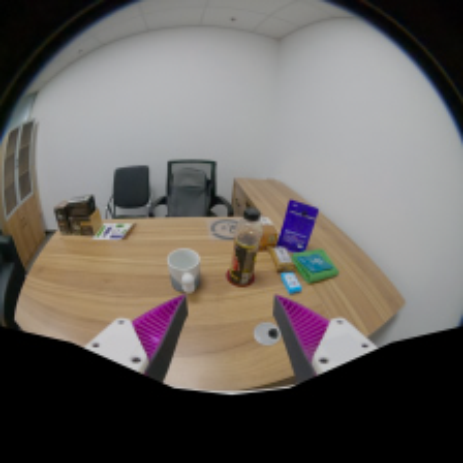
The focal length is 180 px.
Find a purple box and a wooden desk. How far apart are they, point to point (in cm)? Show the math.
Purple box: pixel (300, 222), depth ≈ 65.8 cm
Wooden desk: pixel (104, 284), depth ≈ 43.7 cm
Offset in the image plane ≈ 69.0 cm
Depth offset = 65.8 - 43.7 = 22.1 cm
Distance = √(offset in the image plane² + depth offset²) = √(69.0² + 22.1²) = 72.5 cm
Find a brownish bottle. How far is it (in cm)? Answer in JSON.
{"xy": [244, 255], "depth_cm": 46.6}
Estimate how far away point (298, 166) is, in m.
1.371
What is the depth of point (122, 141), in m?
1.376
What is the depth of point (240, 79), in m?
1.328
